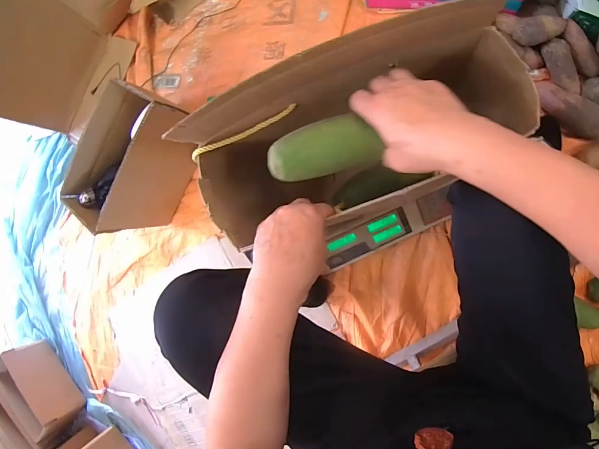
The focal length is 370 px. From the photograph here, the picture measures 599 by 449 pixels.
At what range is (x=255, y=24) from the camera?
31.99 inches

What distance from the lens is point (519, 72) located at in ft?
1.060

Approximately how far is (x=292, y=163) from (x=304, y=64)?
0.097m

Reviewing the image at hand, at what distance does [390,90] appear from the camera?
1.016ft

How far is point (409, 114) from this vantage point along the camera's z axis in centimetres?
28.6

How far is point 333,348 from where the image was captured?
453 millimetres

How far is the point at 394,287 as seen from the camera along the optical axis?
707 millimetres

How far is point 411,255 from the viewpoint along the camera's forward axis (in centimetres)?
69.8

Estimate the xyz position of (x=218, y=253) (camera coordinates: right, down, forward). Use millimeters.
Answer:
(-195, 64, 855)

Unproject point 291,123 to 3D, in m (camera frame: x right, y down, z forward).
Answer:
(-0.013, -0.124, 0.445)

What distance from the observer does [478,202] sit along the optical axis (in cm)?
31.9

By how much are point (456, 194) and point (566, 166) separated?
0.144 meters

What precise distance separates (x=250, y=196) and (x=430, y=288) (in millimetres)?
415

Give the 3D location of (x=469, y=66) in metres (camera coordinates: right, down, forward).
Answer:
(0.221, -0.225, 0.435)

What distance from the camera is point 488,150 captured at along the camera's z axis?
238 mm

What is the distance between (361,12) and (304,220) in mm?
641
